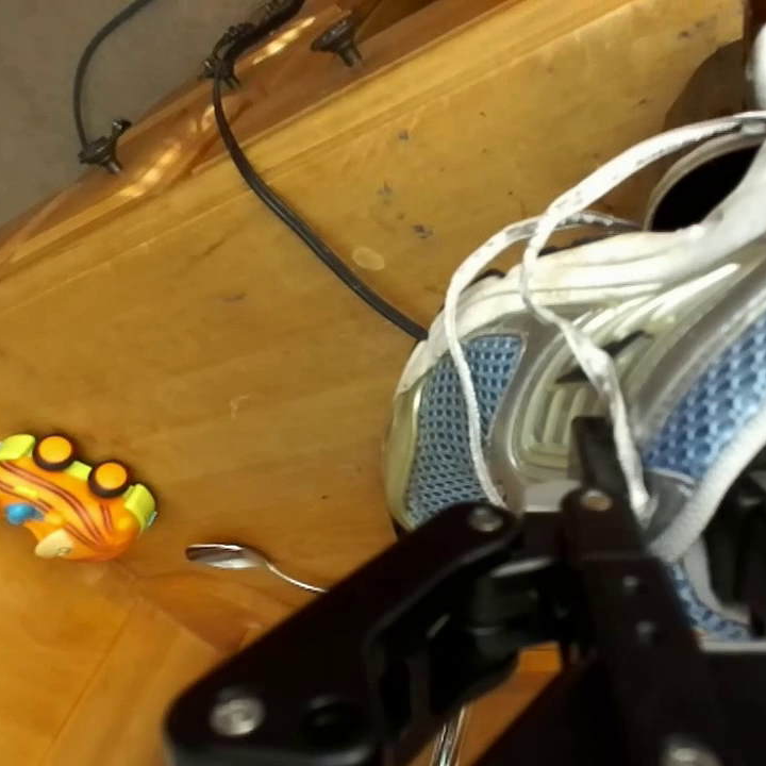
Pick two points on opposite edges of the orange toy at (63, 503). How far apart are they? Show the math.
True size ≈ 7.6 cm
Endpoints: (38, 555), (84, 460)
Size in the image = √((84 - 38)² + (555 - 460)²) = 106 px
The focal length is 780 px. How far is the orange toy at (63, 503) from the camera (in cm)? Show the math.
Depth = focal length · true size / size in the image = 780 · 7.6 / 106 = 55.9 cm
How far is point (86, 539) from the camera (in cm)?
58.4
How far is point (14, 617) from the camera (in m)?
0.653
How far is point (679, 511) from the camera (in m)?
0.137
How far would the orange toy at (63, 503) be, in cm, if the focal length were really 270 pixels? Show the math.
Depth = focal length · true size / size in the image = 270 · 7.6 / 106 = 19.4 cm
